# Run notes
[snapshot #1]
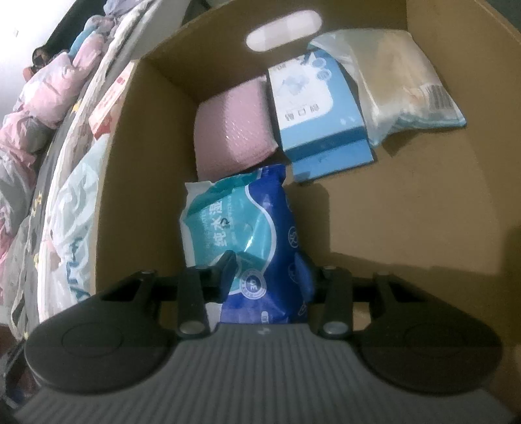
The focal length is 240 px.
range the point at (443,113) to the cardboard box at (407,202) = 3 inches
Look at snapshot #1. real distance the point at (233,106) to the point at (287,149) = 3 inches
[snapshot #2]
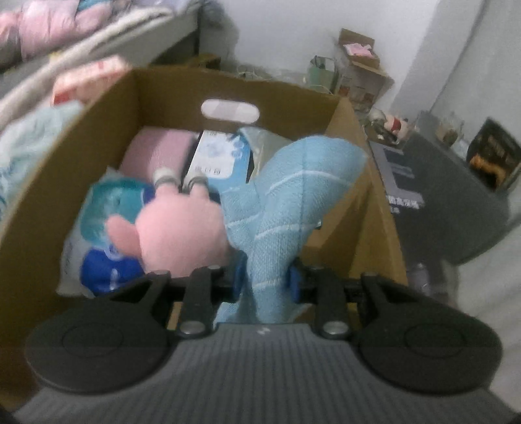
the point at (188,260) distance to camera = 6 inches
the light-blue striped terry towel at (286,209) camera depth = 4 inches
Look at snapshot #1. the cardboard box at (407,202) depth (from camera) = 6 inches
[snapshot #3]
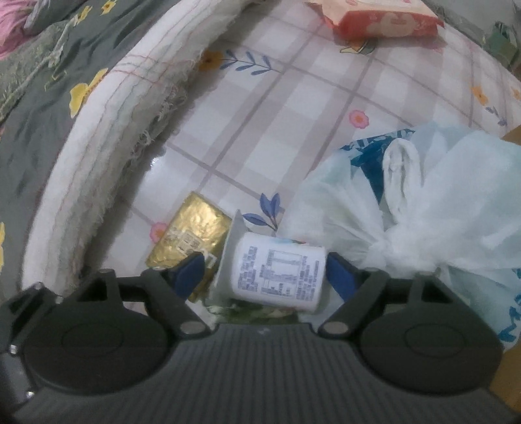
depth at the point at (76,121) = 7 inches
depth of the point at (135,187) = 9 inches
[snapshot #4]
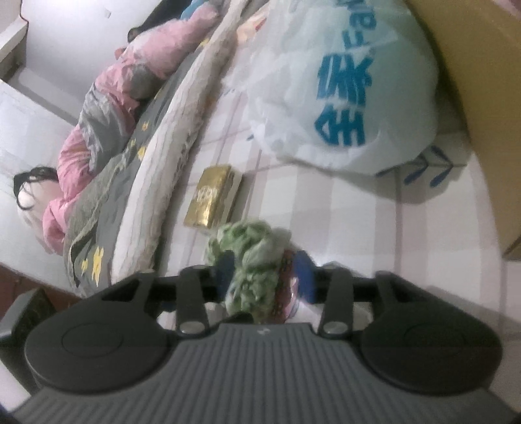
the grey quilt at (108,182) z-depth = 23 inches
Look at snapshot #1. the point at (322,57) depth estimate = 7 inches
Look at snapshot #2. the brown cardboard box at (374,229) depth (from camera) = 6 inches
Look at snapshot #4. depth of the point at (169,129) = 14 inches
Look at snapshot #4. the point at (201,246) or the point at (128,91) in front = the point at (201,246)
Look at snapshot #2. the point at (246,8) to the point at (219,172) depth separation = 41 inches
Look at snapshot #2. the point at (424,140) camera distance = 26 inches
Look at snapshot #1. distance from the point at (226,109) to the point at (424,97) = 7 inches
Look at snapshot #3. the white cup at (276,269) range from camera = 5 inches
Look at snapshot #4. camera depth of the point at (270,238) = 5 inches
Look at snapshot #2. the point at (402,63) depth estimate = 43 inches
